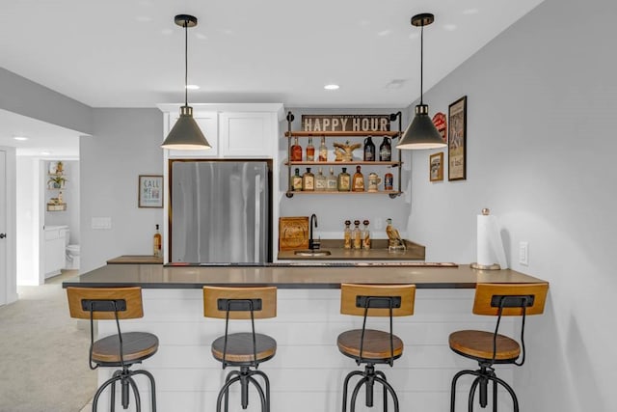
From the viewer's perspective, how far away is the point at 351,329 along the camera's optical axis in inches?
96.0

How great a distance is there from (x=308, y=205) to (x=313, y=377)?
2.37 m

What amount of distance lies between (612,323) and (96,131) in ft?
15.6

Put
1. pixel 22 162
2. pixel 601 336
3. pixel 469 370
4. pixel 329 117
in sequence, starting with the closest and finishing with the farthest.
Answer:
pixel 601 336
pixel 469 370
pixel 329 117
pixel 22 162

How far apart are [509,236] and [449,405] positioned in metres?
1.07

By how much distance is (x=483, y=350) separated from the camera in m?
1.99

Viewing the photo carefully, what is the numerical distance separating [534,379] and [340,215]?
8.73ft

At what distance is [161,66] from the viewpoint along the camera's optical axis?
311 cm

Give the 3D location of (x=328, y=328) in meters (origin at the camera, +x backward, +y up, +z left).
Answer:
(-2.45, -0.72, -0.12)

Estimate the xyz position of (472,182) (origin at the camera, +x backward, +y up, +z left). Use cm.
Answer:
(-290, 16, -115)

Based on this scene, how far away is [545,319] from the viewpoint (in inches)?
84.0

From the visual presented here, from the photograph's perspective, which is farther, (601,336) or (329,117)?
(329,117)

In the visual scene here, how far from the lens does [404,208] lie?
4.59 m

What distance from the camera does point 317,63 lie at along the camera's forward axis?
120 inches

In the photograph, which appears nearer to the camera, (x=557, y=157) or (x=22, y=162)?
(x=557, y=157)

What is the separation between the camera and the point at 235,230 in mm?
3949

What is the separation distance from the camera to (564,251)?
1959 mm

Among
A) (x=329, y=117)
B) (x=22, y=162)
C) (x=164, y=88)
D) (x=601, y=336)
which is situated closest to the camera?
(x=601, y=336)

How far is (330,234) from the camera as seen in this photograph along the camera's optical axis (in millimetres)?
4598

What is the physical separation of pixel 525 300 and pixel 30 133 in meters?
4.73

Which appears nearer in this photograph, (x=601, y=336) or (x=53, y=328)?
(x=601, y=336)

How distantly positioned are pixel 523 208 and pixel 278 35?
1.75 meters

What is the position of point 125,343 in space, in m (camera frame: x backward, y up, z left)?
(-2.19, -0.72, 0.97)
